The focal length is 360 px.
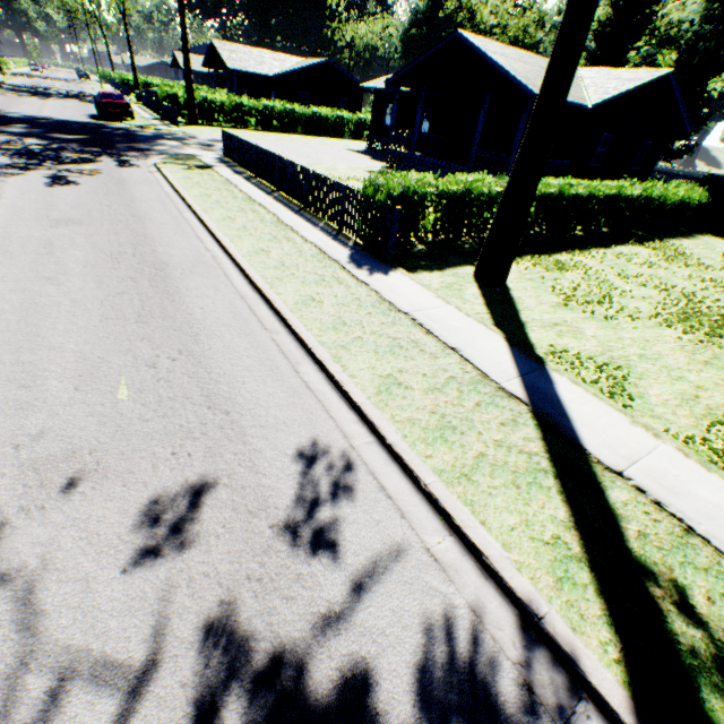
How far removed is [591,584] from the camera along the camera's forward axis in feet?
10.0

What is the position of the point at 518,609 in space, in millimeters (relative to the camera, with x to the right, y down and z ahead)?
(1268, 2000, 2930)

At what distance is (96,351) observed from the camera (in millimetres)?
4887

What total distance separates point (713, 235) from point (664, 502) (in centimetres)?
2200

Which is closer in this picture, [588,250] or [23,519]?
[23,519]

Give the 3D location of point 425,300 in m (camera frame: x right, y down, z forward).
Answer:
(1.30, -1.25, 7.34)

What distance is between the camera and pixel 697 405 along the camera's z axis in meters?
5.64

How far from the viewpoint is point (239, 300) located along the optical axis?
6.59 metres

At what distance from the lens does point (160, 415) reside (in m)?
4.11

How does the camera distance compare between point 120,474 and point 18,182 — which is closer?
point 120,474

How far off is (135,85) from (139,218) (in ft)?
207

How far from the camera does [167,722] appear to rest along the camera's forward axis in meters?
2.17

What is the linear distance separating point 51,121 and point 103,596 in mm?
30287

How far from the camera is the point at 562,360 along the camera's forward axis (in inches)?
246

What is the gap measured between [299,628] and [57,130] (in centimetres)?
2721

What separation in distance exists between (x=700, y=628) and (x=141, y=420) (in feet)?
17.9

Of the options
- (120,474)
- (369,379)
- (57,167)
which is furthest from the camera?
(57,167)

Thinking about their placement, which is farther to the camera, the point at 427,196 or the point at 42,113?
the point at 42,113

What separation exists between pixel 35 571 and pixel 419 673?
2906 millimetres

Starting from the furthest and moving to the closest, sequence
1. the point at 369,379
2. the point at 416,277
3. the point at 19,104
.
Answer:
the point at 19,104
the point at 416,277
the point at 369,379

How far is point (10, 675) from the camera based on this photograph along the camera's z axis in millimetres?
2240

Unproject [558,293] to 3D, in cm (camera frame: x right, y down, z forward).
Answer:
(474, -165, 874)

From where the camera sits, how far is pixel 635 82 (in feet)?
62.1
